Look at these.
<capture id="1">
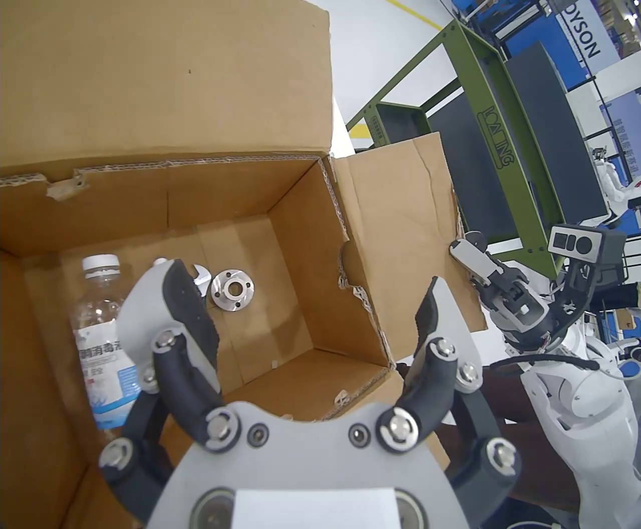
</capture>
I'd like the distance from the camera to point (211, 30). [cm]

roughly 15.7 centimetres

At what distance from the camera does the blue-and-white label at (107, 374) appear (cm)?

roughly 19.8 centimetres

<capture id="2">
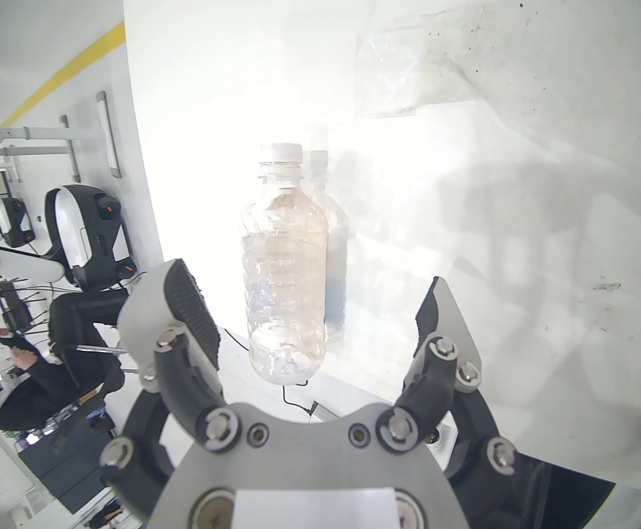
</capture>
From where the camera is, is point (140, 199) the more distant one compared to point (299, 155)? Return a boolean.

true

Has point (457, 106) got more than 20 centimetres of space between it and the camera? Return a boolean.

false

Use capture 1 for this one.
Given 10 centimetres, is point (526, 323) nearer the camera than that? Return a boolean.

false

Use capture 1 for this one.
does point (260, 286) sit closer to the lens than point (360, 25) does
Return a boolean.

true

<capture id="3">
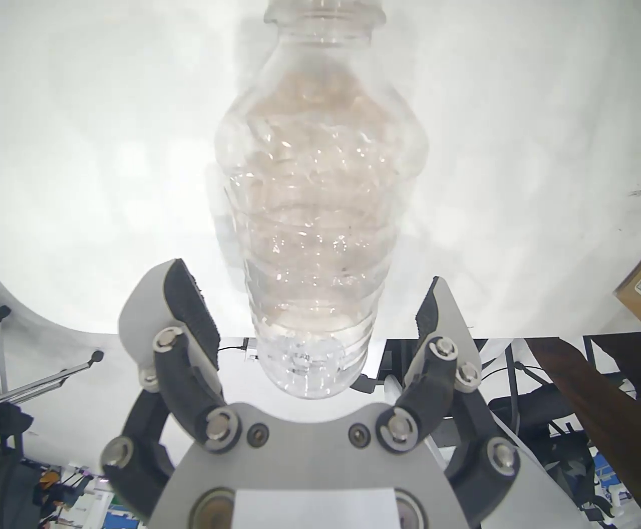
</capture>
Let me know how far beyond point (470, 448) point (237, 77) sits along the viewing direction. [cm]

roughly 2.2 centimetres

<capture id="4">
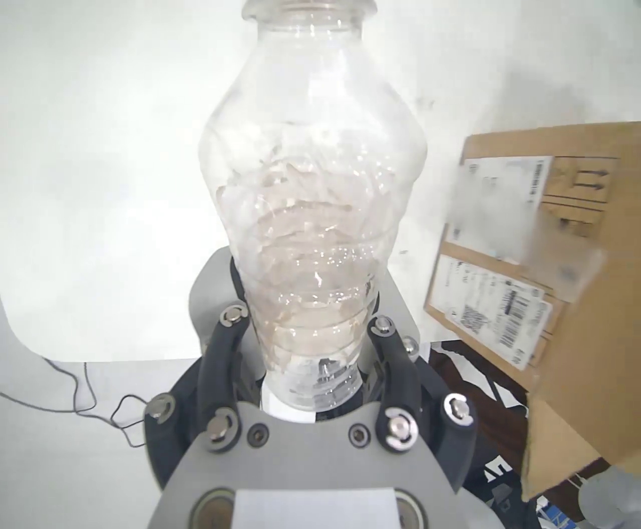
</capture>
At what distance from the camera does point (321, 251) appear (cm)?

roughly 7.7 centimetres

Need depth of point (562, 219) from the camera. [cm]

roughly 18.5 centimetres

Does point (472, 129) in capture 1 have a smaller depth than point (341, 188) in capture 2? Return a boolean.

false

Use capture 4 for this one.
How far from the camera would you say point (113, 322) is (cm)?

roughly 24.2 centimetres

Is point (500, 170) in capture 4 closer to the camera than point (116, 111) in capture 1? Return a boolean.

false

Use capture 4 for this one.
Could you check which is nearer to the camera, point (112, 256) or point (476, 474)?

point (112, 256)

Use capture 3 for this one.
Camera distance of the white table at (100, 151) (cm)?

roughly 10.5 centimetres

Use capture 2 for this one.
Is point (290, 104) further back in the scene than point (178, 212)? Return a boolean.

false

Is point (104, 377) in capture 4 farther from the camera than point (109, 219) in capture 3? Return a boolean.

true

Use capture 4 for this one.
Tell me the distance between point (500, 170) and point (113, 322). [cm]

roughly 43.3 centimetres

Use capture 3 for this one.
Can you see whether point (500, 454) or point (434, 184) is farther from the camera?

point (434, 184)

